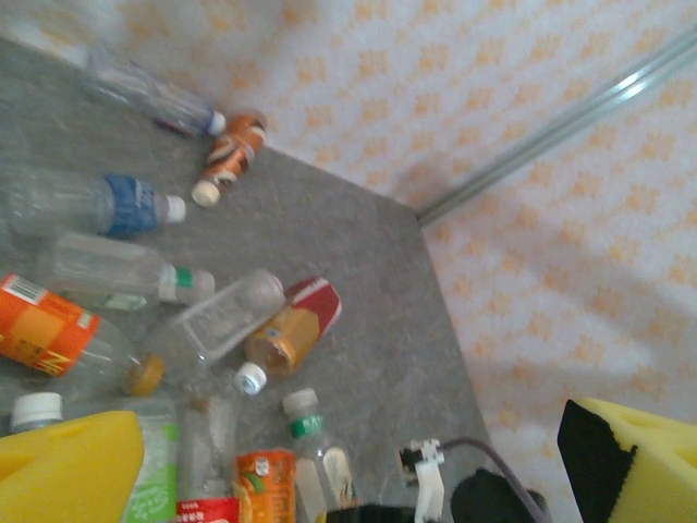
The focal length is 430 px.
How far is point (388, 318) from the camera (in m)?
0.760
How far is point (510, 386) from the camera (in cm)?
84.1
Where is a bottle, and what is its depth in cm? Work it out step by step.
Position in the image: (100, 272)
Edges: (119, 309), (132, 242)
Span in pixels = sqrt((132 - 119)^2 + (309 - 242)^2) = 68 px
Actual span ≈ 6.6 cm
Depth = focal length * actual span / span in pixels = 430 * 6.6 / 68 = 41.7 cm
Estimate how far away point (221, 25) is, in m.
0.539
